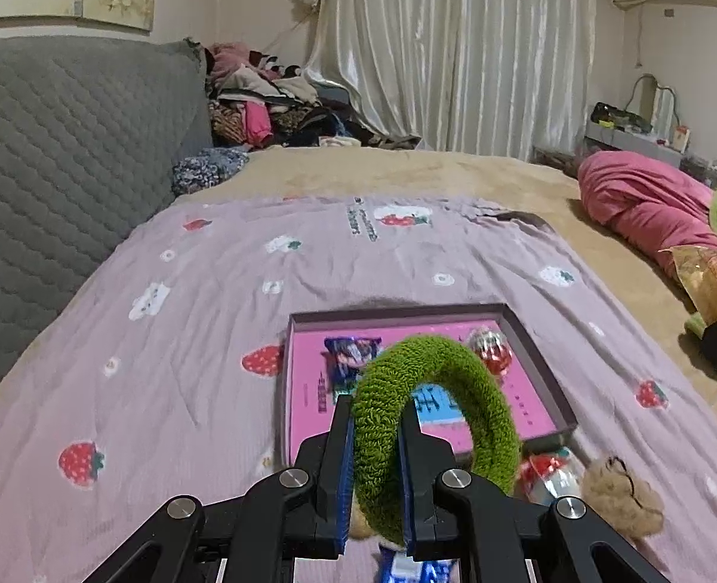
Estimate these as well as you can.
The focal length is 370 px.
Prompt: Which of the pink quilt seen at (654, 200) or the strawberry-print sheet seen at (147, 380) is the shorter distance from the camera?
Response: the strawberry-print sheet

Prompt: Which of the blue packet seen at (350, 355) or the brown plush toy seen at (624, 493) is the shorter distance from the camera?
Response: the brown plush toy

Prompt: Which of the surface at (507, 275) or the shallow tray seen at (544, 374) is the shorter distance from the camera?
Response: the shallow tray seen at (544, 374)

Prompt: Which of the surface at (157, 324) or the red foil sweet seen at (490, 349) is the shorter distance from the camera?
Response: the red foil sweet seen at (490, 349)

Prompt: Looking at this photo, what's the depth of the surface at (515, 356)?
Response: 44.7 centimetres

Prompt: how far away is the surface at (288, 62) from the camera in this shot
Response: 222.6 centimetres

